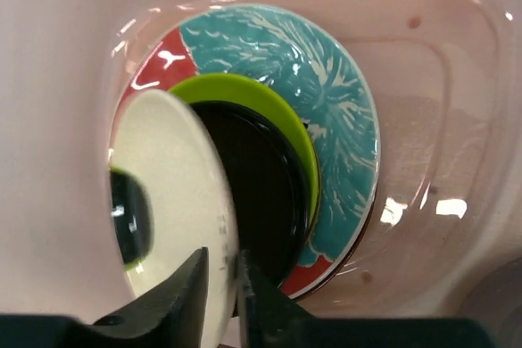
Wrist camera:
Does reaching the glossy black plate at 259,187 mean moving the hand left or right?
right
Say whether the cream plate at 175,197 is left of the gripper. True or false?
true
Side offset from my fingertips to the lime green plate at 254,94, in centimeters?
right by 1.7 centimeters
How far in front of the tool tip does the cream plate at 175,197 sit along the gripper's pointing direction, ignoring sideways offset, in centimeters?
5.3 centimeters
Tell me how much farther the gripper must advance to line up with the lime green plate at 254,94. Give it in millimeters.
123 millimeters
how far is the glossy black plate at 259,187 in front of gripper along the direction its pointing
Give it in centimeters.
7.4 centimeters
